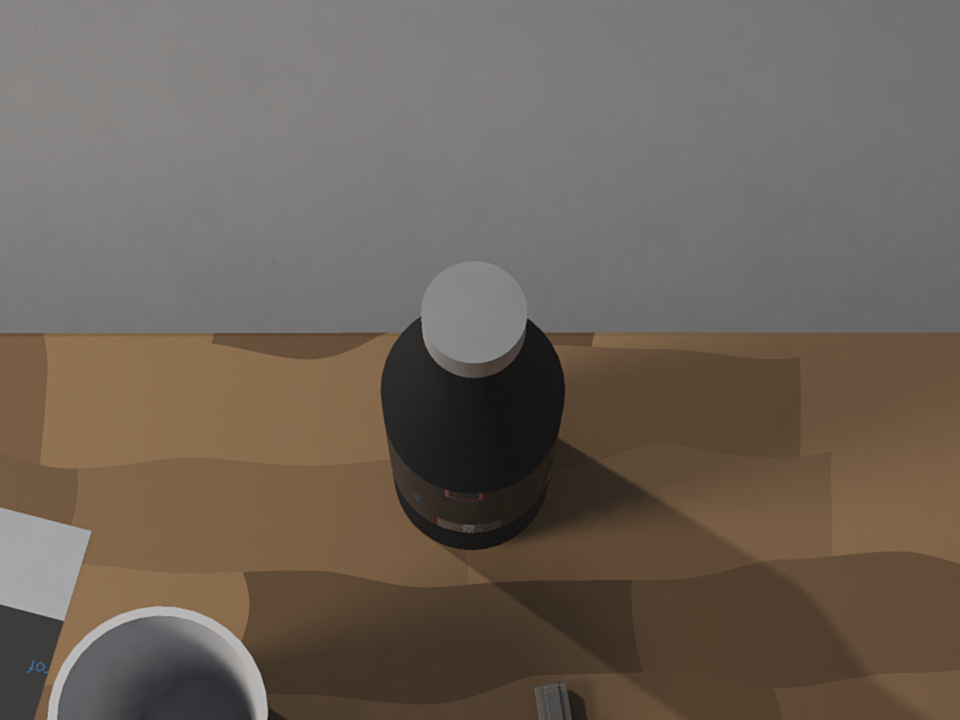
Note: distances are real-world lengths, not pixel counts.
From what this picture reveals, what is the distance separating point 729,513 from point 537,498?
0.287 ft

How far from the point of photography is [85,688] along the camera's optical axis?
2.383 feet

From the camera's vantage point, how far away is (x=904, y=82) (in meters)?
1.594

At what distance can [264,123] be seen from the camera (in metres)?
1.582

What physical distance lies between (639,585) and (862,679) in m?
0.091

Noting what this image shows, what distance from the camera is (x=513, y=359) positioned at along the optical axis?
61.9 cm

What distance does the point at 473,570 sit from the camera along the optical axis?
0.820m

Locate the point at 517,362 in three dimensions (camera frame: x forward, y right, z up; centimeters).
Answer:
(63.2, 1.1, -0.1)

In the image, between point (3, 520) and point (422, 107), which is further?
point (422, 107)

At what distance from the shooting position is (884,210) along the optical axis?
156.9cm

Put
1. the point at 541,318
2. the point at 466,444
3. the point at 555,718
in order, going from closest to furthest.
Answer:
the point at 466,444
the point at 555,718
the point at 541,318

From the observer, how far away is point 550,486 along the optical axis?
2.717 feet

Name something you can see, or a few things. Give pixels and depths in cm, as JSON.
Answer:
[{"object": "bottle", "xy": [472, 410], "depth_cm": 65.4}]

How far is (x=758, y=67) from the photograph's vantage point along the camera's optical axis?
5.236 feet

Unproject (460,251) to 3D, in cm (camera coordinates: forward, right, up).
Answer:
(155.9, -1.4, 7.9)

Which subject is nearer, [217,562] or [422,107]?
[217,562]

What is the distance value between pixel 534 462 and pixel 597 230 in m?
0.876

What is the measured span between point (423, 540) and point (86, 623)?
0.432ft
